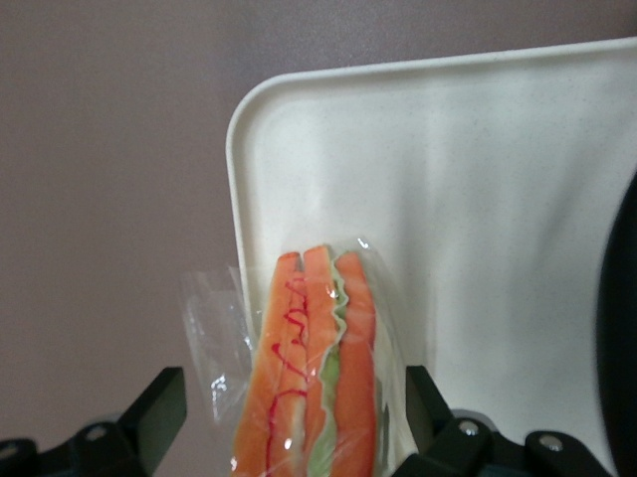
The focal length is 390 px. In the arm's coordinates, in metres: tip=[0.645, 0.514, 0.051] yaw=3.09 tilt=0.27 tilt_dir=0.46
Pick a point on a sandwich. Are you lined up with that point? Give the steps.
Sandwich: pixel (314, 368)
Going straight down, the gripper lands at: (298, 370)
Offset right in the image ≈ 0.010 m
Offset up in the image ≈ 0.011 m
Image right, in the arm's axes = (cos(yaw), sin(yaw)) = (cos(3.09), sin(3.09)) = (-0.999, 0.052)
Image up, in the arm's axes = (-sin(yaw), cos(yaw)) = (-0.052, -0.999)
Move = offset right × image right + offset up × image up = 0.010 × (-0.999, 0.052) + 0.011 × (-0.052, -0.999) = (-0.011, -0.010) m
Target = tip + move = (0.645, 0.514) + (-0.011, -0.010) = (0.634, 0.504) m
Distance to move = √((-0.011)² + (-0.010)²) = 0.015 m
Lined up (within 0.02 m)? 0.015 < 0.02, so yes
